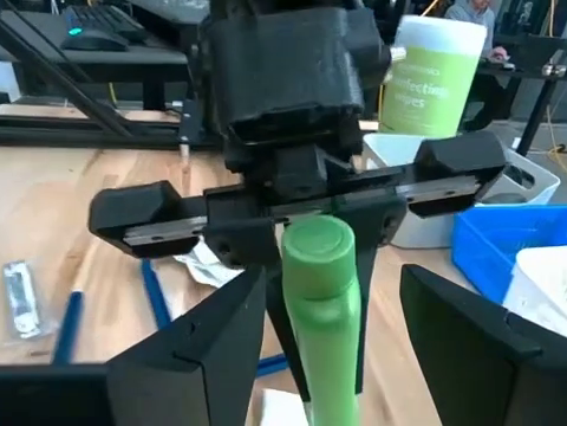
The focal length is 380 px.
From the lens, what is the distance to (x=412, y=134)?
0.50 metres

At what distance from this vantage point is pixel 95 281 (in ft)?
1.06

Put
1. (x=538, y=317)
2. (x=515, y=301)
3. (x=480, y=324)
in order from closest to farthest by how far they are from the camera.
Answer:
(x=480, y=324), (x=538, y=317), (x=515, y=301)

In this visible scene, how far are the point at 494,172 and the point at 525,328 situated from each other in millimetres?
111

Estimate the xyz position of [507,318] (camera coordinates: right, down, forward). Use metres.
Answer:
(0.042, 0.020, 0.069)

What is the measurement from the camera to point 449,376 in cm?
7.7

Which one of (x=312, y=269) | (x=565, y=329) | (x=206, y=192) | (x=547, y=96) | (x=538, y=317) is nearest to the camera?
(x=312, y=269)

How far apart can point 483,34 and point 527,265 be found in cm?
33.2

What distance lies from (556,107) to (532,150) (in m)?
0.98

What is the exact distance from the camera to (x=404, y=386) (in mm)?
259

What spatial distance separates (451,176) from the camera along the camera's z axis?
0.525ft

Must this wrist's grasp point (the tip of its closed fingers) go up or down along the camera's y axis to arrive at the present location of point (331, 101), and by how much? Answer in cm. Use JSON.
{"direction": "up", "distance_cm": 5.3}

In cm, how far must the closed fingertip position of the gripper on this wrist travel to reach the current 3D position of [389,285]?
26.1

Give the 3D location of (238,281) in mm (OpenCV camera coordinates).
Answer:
(-11, 16, 93)

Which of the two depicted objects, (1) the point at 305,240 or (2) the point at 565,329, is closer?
(1) the point at 305,240

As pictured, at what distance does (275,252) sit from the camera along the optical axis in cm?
16.2

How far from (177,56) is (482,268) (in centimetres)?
78.0

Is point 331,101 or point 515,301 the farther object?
point 515,301

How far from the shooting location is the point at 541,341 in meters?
0.06

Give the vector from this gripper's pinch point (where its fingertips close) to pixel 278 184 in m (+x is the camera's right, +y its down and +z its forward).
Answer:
(-0.018, -0.030, 0.048)

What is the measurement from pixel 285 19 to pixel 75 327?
0.26 m

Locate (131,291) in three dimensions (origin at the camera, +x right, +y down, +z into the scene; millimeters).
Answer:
(-123, 64, 316)

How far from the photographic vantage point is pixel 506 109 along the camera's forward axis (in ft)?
9.91

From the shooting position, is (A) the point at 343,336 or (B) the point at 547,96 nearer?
(A) the point at 343,336

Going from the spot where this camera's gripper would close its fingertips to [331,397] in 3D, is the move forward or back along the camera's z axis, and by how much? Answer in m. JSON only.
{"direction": "forward", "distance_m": 0.027}

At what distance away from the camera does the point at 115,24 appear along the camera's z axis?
0.92 m

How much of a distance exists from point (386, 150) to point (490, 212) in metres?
0.15
